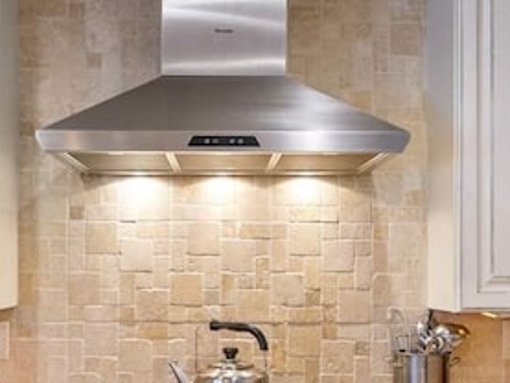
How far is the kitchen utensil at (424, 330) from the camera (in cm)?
244.9
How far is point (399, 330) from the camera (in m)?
2.549
